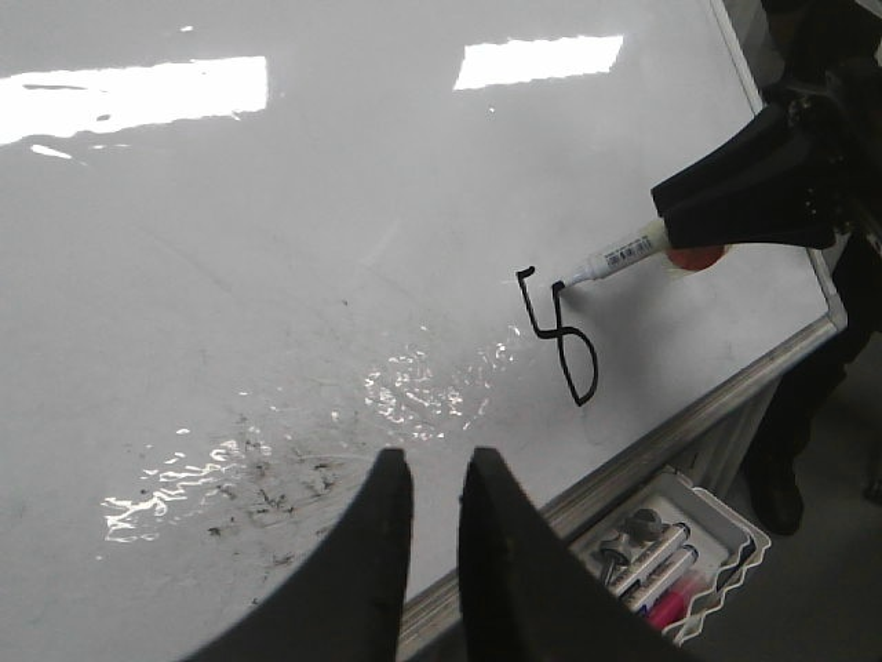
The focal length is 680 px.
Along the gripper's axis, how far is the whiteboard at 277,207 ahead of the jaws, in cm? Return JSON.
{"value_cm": 17.9}
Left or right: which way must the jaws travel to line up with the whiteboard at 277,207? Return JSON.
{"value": "left"}
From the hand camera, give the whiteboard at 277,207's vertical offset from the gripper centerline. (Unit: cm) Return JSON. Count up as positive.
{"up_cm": 1.1}
